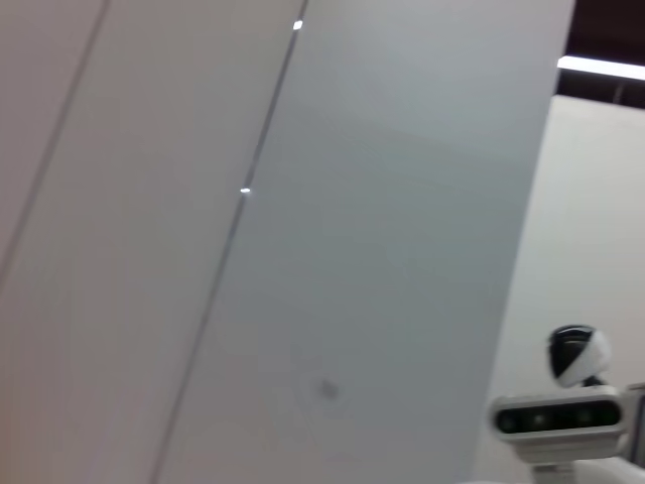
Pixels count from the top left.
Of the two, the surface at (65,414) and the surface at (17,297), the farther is the surface at (65,414).
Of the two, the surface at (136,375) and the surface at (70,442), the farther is the surface at (136,375).
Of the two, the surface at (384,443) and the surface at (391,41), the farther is the surface at (391,41).
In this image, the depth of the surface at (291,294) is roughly 34 in.
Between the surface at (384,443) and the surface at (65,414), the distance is 16 in.
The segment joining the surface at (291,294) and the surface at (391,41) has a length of 16 in.
